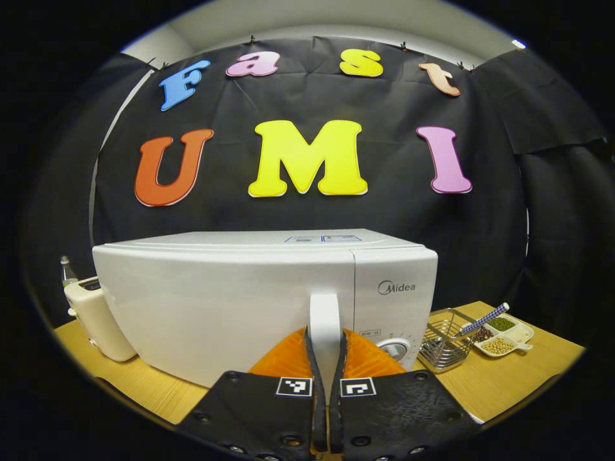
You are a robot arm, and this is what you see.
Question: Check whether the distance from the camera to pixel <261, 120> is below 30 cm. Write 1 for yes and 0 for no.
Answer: 0

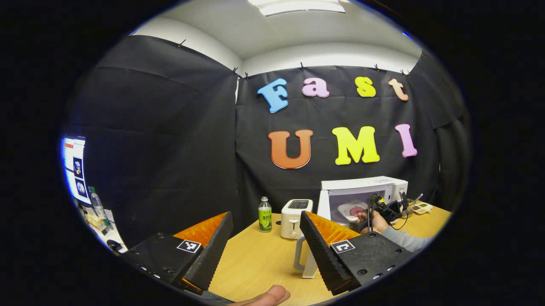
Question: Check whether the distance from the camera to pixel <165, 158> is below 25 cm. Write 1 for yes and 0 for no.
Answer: 0

